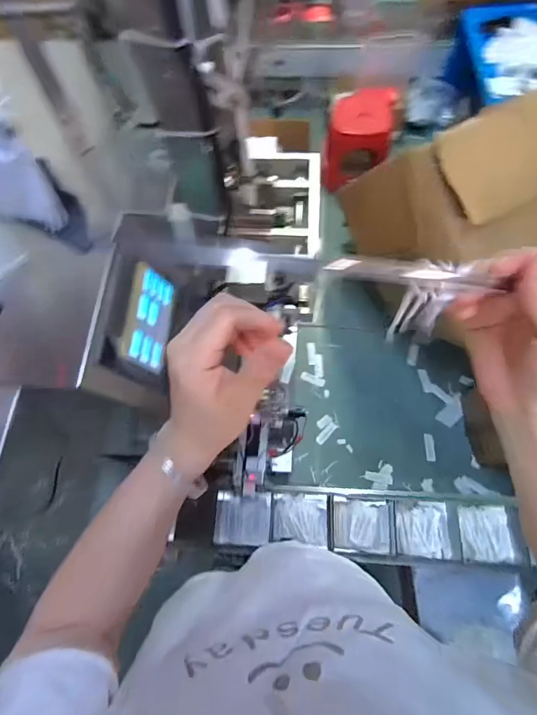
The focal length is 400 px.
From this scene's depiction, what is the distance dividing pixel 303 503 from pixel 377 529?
0.201 metres

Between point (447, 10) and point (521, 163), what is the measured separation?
3.843 ft

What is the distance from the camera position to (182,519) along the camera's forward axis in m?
1.111

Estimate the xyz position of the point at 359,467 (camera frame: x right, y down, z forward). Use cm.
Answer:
(31.3, 38.1, 138.0)

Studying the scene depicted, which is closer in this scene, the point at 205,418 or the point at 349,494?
the point at 205,418

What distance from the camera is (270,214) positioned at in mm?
769

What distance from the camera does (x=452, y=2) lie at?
160.6 cm

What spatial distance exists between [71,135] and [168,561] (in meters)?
1.012

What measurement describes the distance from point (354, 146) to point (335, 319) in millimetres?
885

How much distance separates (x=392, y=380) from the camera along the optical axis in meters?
1.461

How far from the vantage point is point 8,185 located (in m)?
0.551

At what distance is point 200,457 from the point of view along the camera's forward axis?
0.951 ft

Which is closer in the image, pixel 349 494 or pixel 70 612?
pixel 70 612

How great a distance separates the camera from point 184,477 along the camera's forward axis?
0.294 m

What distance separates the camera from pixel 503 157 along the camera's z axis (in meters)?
0.963

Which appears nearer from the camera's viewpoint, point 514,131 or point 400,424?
point 514,131

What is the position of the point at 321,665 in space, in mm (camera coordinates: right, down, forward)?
(34, 198, 257)

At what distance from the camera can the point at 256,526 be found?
1.034 m

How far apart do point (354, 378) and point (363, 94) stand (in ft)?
4.074

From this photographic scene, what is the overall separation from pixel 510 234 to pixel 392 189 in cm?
33.2

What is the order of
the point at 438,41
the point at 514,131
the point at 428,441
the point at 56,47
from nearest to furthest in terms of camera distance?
the point at 56,47 → the point at 514,131 → the point at 428,441 → the point at 438,41

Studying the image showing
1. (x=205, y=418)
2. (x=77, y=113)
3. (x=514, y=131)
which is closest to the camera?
(x=205, y=418)

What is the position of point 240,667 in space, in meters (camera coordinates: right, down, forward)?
(-0.019, 0.209, 0.269)
